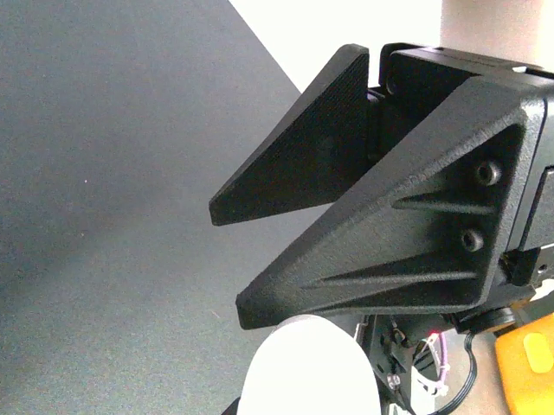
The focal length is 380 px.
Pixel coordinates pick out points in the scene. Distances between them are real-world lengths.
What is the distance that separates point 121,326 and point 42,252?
5.6cm

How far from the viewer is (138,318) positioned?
21.7 cm

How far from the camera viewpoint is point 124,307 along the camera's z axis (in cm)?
21.4

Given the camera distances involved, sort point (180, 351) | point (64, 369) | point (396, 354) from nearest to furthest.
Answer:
point (64, 369) → point (180, 351) → point (396, 354)

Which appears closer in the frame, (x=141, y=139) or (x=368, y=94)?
(x=368, y=94)

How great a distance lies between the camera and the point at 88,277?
20.8 centimetres

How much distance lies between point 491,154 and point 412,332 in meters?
0.339

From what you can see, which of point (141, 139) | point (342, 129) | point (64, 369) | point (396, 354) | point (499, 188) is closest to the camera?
point (499, 188)

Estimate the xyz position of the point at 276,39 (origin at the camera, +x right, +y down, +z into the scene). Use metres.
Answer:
(0.000, -0.272, 0.610)

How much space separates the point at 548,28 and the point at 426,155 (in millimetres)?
55

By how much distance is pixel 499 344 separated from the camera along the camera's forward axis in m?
0.661

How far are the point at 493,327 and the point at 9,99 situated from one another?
0.405m

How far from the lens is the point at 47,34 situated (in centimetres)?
27.8

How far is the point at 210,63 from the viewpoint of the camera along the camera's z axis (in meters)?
0.441

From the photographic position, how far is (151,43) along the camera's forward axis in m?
0.371

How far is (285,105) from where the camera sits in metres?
0.544

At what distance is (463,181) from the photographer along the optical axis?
4.10 inches

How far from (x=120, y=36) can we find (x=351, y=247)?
0.326m

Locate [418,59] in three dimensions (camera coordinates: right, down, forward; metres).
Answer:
(0.048, -0.051, 0.126)

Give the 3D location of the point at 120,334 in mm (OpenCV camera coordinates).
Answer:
(-83, 68, 205)

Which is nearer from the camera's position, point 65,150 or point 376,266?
point 376,266

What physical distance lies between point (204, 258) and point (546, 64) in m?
0.230
